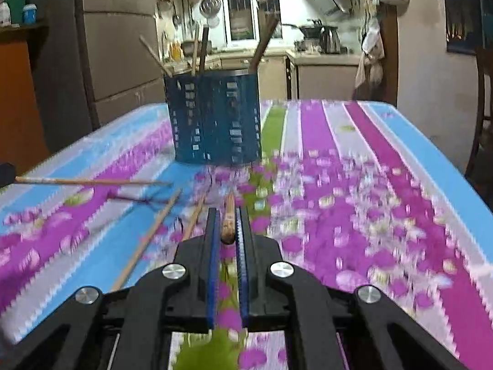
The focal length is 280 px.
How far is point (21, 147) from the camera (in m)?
0.864
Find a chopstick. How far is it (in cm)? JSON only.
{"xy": [144, 244], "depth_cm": 26.7}
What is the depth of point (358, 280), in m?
0.198
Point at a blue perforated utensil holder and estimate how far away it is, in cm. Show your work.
Position in the image: (215, 106)
Endpoints: (209, 71), (219, 164)
Apparent span = sqrt((219 - 209)**2 + (164 - 71)**2) = 94 px
Real span ~ 14.1 cm
Depth = focal length * real span / apparent span = 280 * 14.1 / 94 = 42.0 cm
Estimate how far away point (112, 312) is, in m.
0.062
